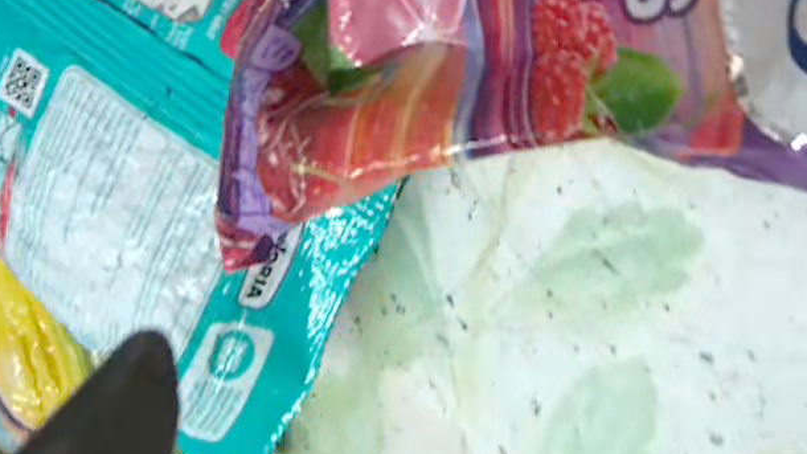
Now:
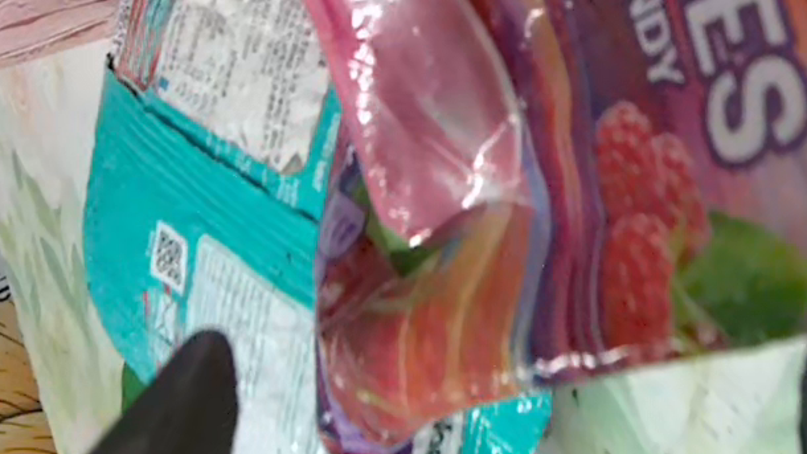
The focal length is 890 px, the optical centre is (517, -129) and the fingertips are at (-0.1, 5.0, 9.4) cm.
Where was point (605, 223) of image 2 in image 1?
[533, 55]
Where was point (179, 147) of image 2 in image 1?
out of view
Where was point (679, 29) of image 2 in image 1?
out of view
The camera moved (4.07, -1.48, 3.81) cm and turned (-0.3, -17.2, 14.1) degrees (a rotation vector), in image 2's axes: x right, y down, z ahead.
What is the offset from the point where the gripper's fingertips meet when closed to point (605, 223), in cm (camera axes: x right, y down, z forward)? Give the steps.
Match in image 1: (533, 55)
Lens distortion: small
With the camera's turn undone = (533, 55) rotated by (0.3, 17.2, -14.1) degrees = (855, 17)
Parallax in x = 855 - 605 = 250 px
Pixels from centre = 855 - 517 = 338 px
Depth = (focal length * move right - pixels from centre * move ahead) / parallax = (890 * 4.07 - 338 * 3.81) / 250 = (3622.3 - 1287.78) / 250 = 2334.52 / 250 = 9.3 cm
Right of the camera ≈ 0.9 cm
Down from the camera ≈ 3.4 cm
Offset = (right, down, depth) - fingertips = (0.9, 3.4, 9.3) - (-0.1, 5.0, 9.4) = (1.0, -1.6, -0.1) cm
Between the fingers? maybe
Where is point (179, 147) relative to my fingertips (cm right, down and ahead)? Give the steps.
Match in image 1: out of view, so can't triangulate
Estimated depth ≈ 20.0 cm
Right of the camera ≈ -7.6 cm
Down from the camera ≈ 5.8 cm
Offset = (right, down, depth) - fingertips = (-7.6, 5.8, 20.0) - (-0.1, 5.0, 9.4) = (-7.5, 0.8, 10.6) cm
Between the fingers? no
